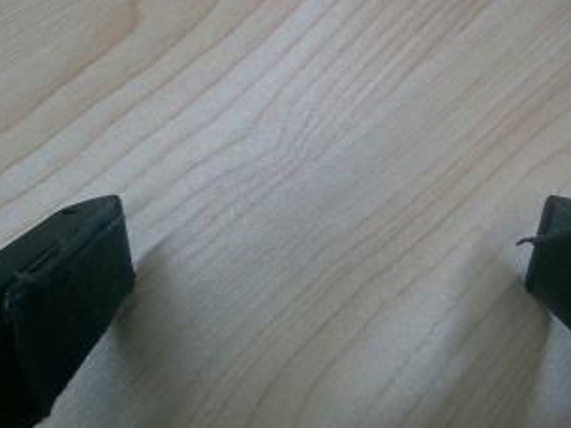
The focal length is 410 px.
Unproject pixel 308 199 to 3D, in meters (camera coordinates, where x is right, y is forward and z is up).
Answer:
(0.006, 0.105, 0.004)

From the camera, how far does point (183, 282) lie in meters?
0.098

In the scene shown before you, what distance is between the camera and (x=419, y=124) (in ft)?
0.374

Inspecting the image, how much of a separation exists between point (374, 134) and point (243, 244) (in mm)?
48

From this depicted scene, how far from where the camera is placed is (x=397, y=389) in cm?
8.8

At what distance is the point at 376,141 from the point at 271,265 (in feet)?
0.148

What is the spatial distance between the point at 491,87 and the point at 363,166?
1.89 inches

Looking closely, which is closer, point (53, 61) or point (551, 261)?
point (551, 261)

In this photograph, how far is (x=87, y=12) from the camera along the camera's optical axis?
0.132 m

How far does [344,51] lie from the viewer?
0.409ft

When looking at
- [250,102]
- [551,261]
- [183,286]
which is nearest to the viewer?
[551,261]

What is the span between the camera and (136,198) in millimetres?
107

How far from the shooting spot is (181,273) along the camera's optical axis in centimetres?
9.9

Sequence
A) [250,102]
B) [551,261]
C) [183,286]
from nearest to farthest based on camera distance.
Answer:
[551,261] < [183,286] < [250,102]

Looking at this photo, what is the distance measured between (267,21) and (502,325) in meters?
0.110

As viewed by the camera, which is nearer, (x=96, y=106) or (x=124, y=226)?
(x=124, y=226)

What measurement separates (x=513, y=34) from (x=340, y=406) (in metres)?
0.122

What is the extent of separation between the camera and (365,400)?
0.285 feet

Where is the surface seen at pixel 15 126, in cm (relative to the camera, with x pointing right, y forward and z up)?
(-7.5, 11.6, 2.4)

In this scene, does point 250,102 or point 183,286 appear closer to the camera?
point 183,286

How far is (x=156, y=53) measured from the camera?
0.411 feet

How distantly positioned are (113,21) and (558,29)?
142 millimetres

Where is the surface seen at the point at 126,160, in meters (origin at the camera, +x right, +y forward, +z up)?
(-0.043, 0.111, 0.014)
